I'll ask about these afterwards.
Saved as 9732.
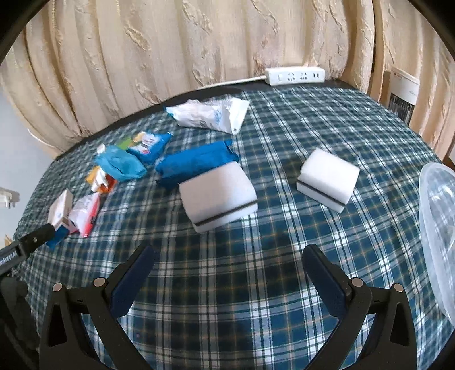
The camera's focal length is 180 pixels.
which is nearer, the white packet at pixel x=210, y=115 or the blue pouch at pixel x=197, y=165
blue pouch
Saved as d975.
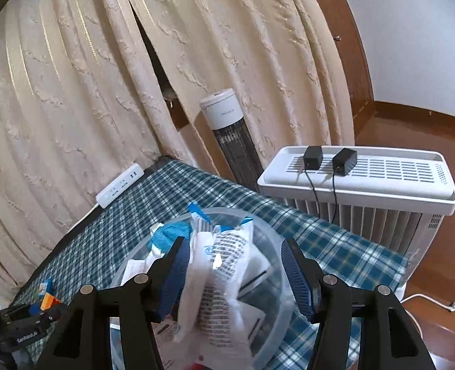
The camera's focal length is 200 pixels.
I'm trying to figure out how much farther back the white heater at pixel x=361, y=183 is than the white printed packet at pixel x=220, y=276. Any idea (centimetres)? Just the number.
24.8
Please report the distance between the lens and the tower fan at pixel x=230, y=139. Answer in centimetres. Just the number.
63.5
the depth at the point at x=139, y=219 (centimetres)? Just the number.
37.7
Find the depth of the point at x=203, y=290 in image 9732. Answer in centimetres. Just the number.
12.2
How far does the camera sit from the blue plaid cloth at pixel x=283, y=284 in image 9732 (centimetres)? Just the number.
11.5
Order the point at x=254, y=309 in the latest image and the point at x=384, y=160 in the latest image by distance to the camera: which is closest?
point at x=254, y=309 in the latest image
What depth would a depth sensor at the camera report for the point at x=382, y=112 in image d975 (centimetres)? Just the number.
164.9
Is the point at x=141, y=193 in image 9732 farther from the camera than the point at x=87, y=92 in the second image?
No.
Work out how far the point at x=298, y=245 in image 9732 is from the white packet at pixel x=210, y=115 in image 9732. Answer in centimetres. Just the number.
21.1
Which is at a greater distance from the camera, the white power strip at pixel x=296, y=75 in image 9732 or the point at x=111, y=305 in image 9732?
white power strip at pixel x=296, y=75 in image 9732
